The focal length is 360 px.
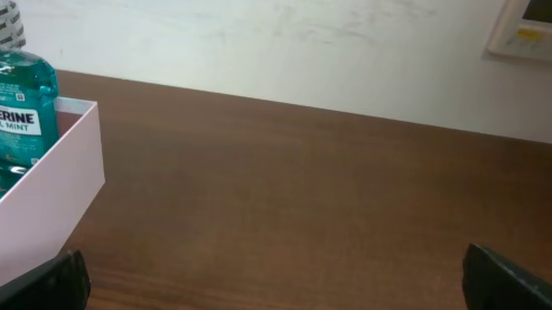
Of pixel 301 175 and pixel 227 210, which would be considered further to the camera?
pixel 301 175

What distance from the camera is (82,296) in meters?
0.093

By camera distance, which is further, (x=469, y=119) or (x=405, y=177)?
(x=469, y=119)

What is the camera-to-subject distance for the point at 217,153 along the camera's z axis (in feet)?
1.503

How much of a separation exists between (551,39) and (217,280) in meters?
0.592

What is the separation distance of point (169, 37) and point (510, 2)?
0.515m

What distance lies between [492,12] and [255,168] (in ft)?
1.399

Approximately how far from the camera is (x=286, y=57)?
0.585 m

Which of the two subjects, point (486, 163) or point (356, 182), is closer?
point (356, 182)

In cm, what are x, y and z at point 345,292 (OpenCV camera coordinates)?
(5.7, 11.4, 30.9)

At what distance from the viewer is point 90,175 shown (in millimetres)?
336

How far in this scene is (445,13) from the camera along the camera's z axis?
54.3cm

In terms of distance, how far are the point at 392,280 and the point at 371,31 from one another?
1.255 feet

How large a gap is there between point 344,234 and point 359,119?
29.7cm

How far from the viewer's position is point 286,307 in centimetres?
28.7

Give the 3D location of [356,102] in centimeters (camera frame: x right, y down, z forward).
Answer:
(13.7, -9.1, 62.3)

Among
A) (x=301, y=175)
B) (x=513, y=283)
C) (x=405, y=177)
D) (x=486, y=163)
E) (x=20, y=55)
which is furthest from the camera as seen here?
(x=486, y=163)

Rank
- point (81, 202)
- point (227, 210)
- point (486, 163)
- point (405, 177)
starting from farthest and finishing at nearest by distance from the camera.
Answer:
1. point (486, 163)
2. point (405, 177)
3. point (227, 210)
4. point (81, 202)

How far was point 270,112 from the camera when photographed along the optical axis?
0.588 meters

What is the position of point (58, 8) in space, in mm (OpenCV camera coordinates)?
(-347, -234, 551)

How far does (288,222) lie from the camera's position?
1.216 ft

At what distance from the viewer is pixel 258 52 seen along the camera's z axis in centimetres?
58.2

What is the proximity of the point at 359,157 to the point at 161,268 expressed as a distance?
30.9cm
